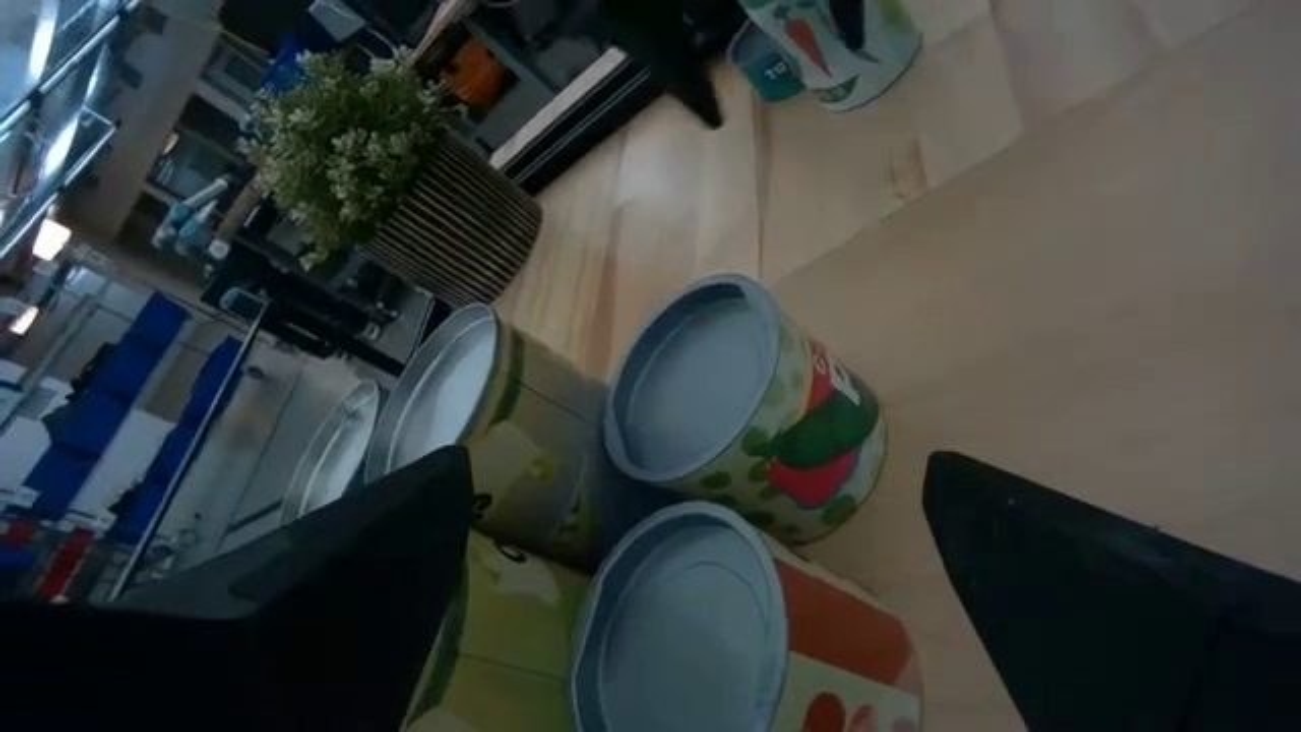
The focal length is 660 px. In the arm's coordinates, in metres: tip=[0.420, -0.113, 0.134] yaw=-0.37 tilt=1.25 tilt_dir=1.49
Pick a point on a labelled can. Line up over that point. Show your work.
Labelled can: at (724, 629)
Where the gripper would land: (952, 660)
Gap right in the picture ≈ -0.028 m
Gap up in the picture ≈ -0.002 m
Picture right, in the arm's axes = (cos(yaw), sin(yaw)) = (cos(-0.37), sin(-0.37)) = (0.932, -0.362)
Picture up, in the arm's axes = (-sin(yaw), cos(yaw)) = (0.362, 0.932)
Move = gap right * picture right + gap up * picture up = -0.028 * (0.932, -0.362) + (-0.002) * (0.362, 0.932) = (-0.027, 0.008) m
Goal = tip + move = (0.420, -0.113) + (-0.027, 0.008) = (0.393, -0.105) m
Distance to move = sqrt((-0.027)^2 + 0.008^2) = 0.028 m
Lined up to begin with (within 0.02 m)? 0.028 >= 0.02, so no
